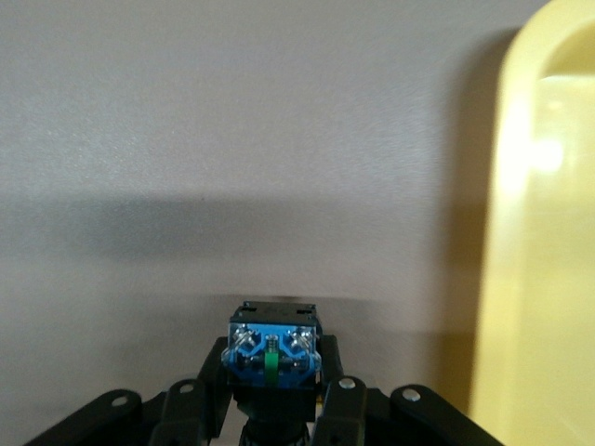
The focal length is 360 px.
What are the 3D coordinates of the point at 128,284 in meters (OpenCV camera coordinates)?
(-0.081, 0.029, 0.170)

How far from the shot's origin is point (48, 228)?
170 mm

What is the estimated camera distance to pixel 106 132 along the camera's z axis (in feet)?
0.542

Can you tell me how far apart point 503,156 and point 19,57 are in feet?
0.706

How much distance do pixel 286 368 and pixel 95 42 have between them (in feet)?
0.542

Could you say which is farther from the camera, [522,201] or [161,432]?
[522,201]

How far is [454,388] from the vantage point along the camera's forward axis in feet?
0.539

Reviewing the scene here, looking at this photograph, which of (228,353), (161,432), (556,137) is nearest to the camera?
(161,432)

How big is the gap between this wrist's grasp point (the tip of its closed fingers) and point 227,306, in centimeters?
3.2

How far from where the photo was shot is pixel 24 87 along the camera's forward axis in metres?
0.166

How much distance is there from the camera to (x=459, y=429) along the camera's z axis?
92mm

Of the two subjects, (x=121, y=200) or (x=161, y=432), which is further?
(x=121, y=200)

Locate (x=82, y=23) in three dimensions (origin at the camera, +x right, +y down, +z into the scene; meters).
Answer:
(-0.099, -0.092, 0.162)

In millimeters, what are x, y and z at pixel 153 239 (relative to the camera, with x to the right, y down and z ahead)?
(-68, 7, 168)

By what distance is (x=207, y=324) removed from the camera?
0.169 m

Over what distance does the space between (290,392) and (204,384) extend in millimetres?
31

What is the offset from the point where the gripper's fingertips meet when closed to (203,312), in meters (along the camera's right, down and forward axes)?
(-0.035, -0.018, 0.005)

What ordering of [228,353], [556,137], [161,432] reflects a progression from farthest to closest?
[556,137] → [228,353] → [161,432]

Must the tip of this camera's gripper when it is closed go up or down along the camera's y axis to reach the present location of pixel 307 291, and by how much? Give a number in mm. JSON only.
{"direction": "up", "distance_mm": 29}

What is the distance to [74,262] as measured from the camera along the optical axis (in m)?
0.170

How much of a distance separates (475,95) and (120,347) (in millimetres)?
200

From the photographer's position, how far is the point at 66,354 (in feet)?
0.571

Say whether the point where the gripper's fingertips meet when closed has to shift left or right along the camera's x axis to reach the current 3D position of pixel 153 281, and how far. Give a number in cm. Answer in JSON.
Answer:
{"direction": "left", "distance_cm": 5.8}

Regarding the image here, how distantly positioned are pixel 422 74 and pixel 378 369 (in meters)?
0.134

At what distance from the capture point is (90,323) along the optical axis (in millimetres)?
172

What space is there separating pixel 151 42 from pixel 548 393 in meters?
0.241

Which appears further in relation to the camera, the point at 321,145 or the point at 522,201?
the point at 321,145
